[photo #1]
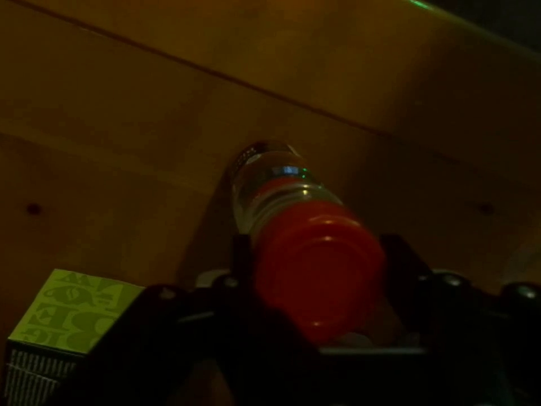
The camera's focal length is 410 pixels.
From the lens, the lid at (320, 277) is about 15.2 centimetres away.
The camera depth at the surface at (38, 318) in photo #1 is 23.2 centimetres.
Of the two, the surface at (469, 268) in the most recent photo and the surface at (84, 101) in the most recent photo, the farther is the surface at (469, 268) in the most recent photo.
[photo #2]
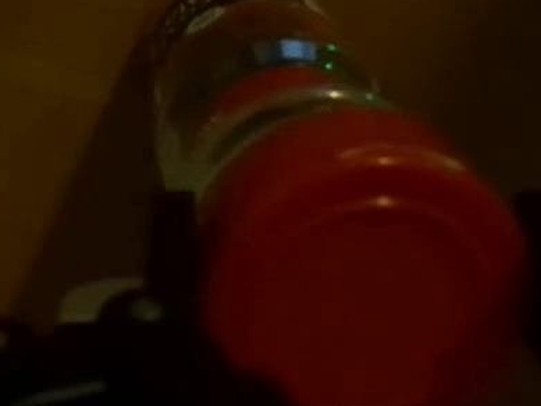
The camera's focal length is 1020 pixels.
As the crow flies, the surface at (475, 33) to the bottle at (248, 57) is 11.6 centimetres.
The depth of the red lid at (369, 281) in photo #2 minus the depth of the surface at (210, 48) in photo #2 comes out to -6.2 centimetres.
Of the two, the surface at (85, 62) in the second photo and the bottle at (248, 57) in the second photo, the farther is the surface at (85, 62) in the second photo.
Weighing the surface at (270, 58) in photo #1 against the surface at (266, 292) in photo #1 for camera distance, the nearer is the surface at (266, 292) in photo #1.
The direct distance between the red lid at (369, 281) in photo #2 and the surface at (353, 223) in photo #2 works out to 1.0 centimetres.
